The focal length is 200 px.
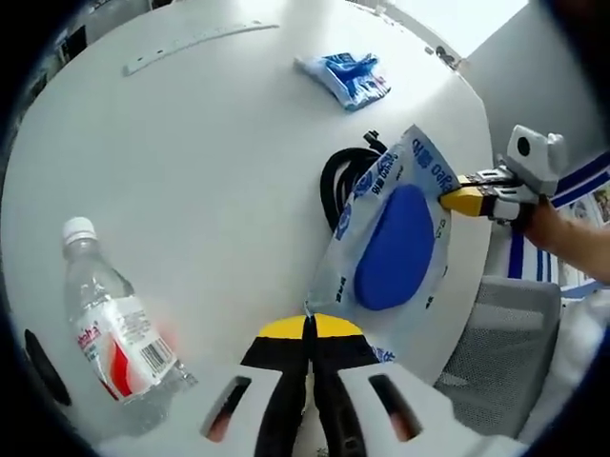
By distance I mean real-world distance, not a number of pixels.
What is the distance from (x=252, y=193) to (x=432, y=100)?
452 millimetres

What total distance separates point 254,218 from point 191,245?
0.162 feet

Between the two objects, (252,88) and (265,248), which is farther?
(252,88)

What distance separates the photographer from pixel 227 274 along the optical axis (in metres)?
0.124

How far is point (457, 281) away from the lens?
0.199 meters

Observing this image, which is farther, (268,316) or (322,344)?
(268,316)

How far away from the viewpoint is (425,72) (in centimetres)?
40.5

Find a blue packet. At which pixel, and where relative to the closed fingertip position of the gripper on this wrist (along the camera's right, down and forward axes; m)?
[348,75], offset (0.051, -0.244, 0.075)

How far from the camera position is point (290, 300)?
13.4cm

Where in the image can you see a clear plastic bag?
(394, 239)

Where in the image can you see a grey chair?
(506, 327)

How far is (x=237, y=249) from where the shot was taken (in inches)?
5.14

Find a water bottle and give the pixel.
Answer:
(113,333)

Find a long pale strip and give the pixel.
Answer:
[198, 38]

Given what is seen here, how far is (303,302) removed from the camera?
0.447 feet

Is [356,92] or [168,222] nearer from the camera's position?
[168,222]

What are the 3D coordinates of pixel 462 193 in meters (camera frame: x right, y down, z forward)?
(0.155, -0.035, 0.160)

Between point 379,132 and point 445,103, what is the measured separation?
0.378 m

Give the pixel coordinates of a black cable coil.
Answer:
(340, 178)

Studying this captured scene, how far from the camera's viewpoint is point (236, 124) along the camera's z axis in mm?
154

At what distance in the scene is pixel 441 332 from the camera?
0.173 metres

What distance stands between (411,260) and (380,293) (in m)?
0.041

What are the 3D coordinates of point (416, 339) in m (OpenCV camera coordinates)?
(0.106, 0.112, 0.158)
